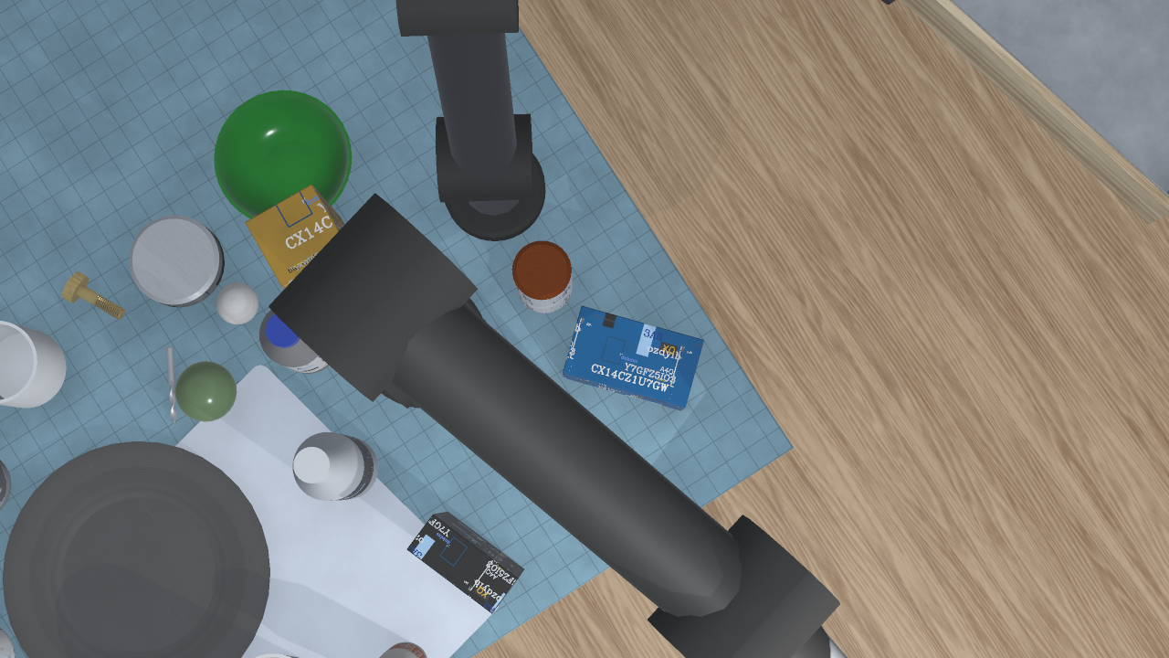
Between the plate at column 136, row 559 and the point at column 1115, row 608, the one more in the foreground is the plate at column 136, row 559.
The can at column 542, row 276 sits 1.64 metres from the camera.
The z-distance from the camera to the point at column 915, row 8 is 2.35 metres.
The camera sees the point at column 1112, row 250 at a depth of 2.45 metres.
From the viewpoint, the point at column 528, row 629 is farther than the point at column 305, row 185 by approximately 0.63 metres.
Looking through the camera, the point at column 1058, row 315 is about 2.44 metres away.
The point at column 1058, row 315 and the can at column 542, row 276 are 1.04 metres apart.
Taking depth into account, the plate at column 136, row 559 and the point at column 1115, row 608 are 1.30 metres apart.
